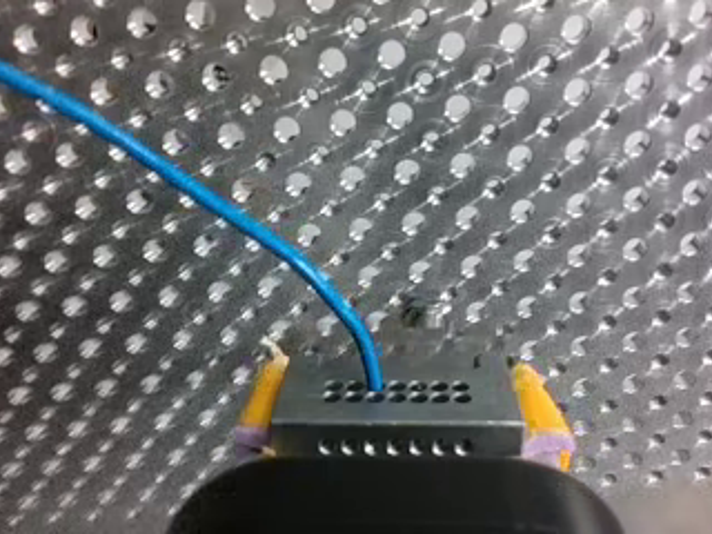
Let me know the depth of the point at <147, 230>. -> Somewhere near 26.1 centimeters.
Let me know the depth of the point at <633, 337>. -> Somewhere near 26.6 centimeters.
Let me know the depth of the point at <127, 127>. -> Somewhere near 24.4 centimeters.
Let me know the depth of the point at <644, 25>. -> Somewhere near 21.7 centimeters.
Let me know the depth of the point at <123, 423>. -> Somewhere near 30.1 centimeters.
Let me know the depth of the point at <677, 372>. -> Somewhere near 26.8 centimeters.
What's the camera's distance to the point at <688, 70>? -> 22.1 centimeters, roughly.
